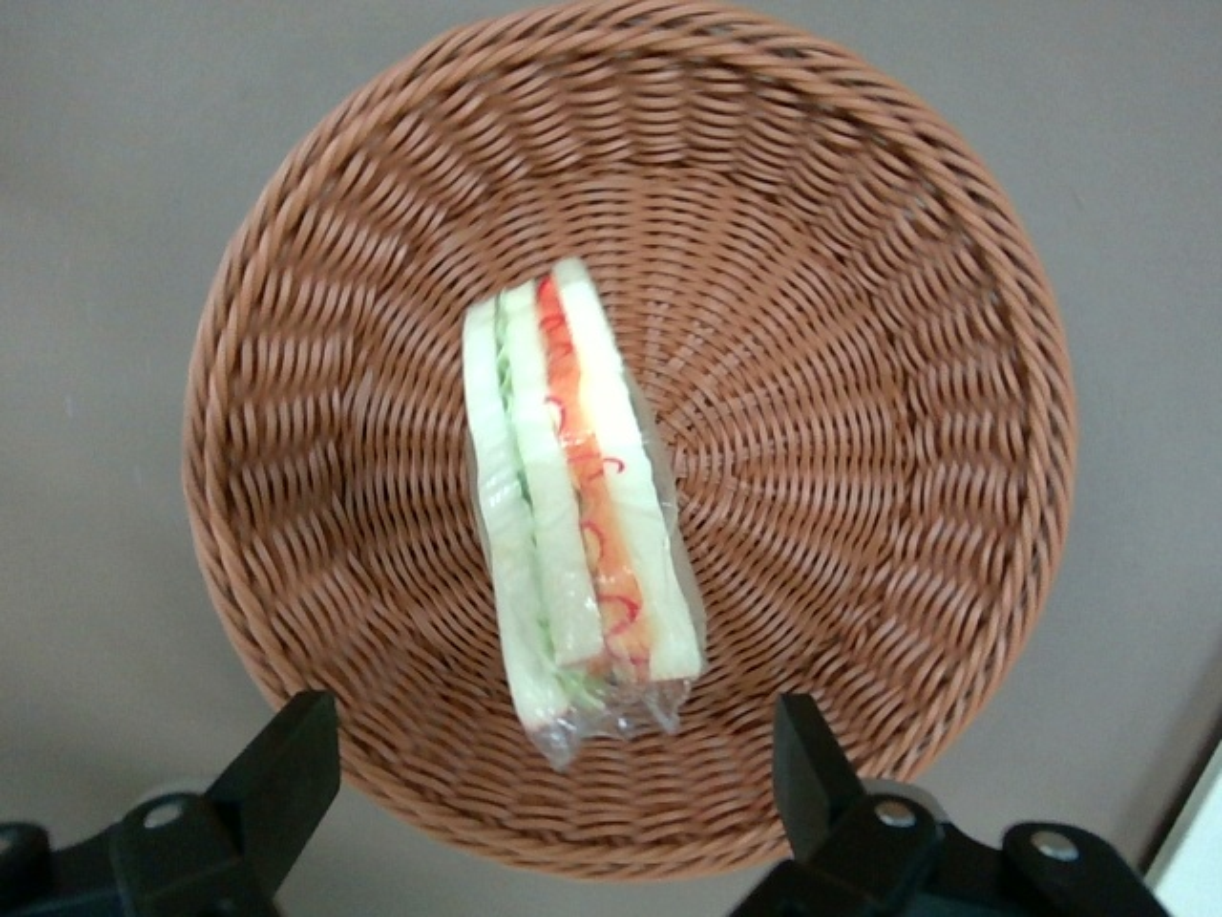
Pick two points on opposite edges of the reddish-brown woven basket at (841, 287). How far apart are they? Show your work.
True span ≈ 28.6 cm
Edges: (317, 129), (946, 743)
Apparent span = sqrt((946 - 317)^2 + (743 - 129)^2) = 879 px
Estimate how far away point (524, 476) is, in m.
0.208
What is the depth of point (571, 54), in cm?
22.7
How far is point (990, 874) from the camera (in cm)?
9.8
